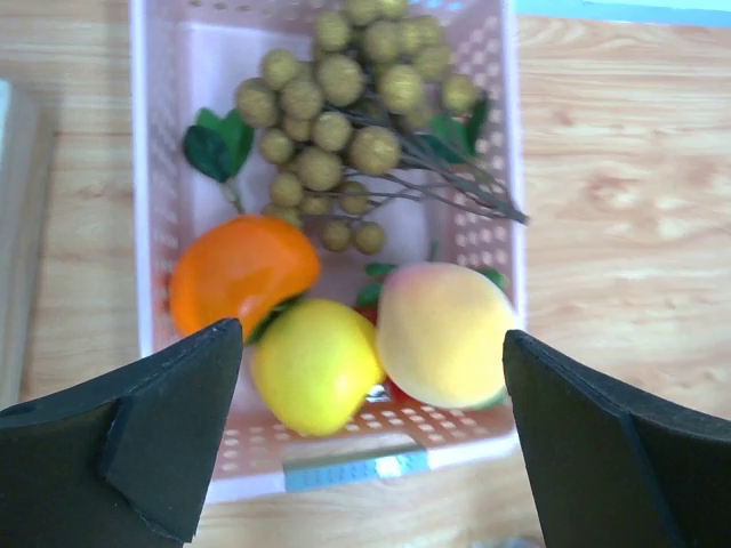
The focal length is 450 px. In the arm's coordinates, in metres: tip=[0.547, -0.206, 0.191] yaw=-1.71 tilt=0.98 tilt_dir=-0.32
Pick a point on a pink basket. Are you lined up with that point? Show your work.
Pink basket: pixel (508, 228)
Where the gripper would land, going straight down: (322, 325)
Gap right in the image ≈ 0.112 m
Gap up in the image ≈ 0.061 m
Image right, in the arm's axes = (cos(yaw), sin(yaw)) = (cos(-1.71), sin(-1.71)) = (-0.139, -0.990)
Image up, in the arm's axes = (-sin(yaw), cos(yaw)) = (0.990, -0.139)
Move = gap right × image right + gap up × image up = 0.112 × (-0.139, -0.990) + 0.061 × (0.990, -0.139) = (0.045, -0.119) m
New position = tip + move = (0.547, -0.206) + (0.045, -0.119) = (0.592, -0.325) m
Distance to move = √(0.045² + (-0.119)²) = 0.127 m
Lined up (within 0.02 m)? 0.127 ≥ 0.02, so no
